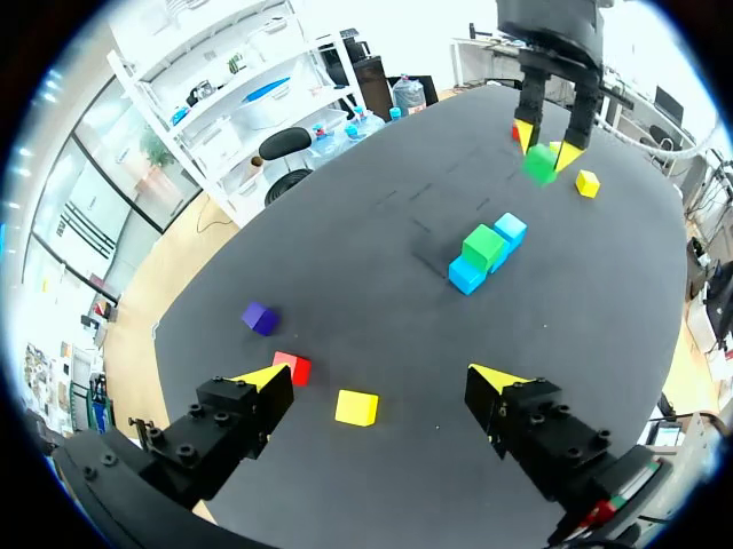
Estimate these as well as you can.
[request] Please tell me the depth of the purple cube at x=260, y=318 as seen from the camera. Answer in a sentence.
[reply] Looking through the camera, the purple cube at x=260, y=318 is about 26.3 cm away.
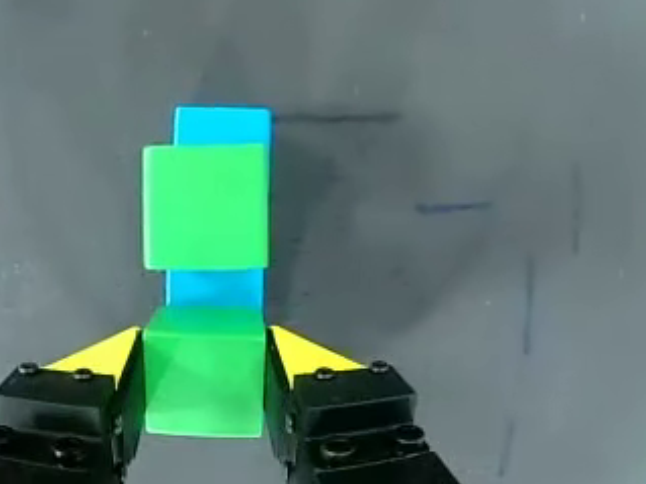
[request] Please tell me the depth of the green cube at x=201, y=397 as seen from the camera. Answer in a sentence.
[reply] Looking through the camera, the green cube at x=201, y=397 is about 9.5 cm away.
